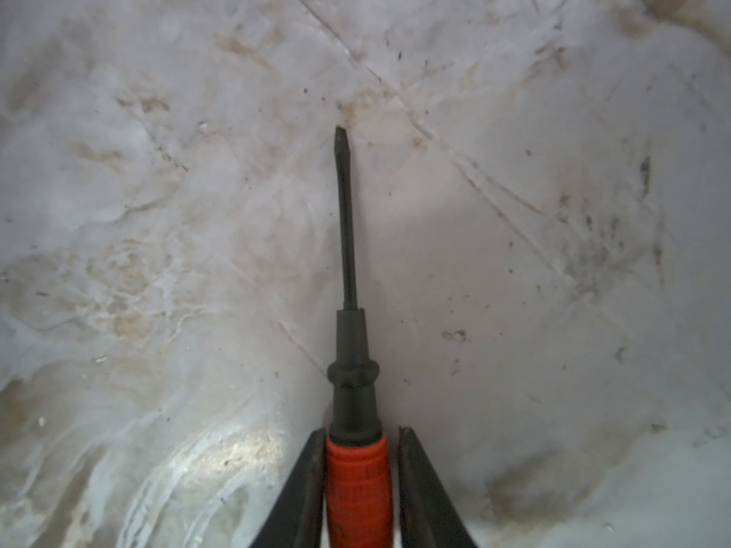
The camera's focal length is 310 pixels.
Question: How far back from the lens is the spot at <693, 91>? (in cm)
Answer: 9.2cm

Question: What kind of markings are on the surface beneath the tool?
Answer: Brownish stains, dark specks and scratch-like lines

Question: Under 20cm from the camera, the table at <121, 238>? Return a boolean.
Answer: true

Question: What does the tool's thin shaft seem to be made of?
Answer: The thin shaft seems to be made of dark metal.

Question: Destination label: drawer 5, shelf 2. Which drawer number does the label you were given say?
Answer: Drawer 5

Question: Depth to the screwdriver at <351, 374>, please. (in cm)
Answer: 8.6cm

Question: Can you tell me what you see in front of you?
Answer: I see a screwdriver with a red-orange and black handle lying on a pale, stained surface, with dark gripper tips at the bottom edge.

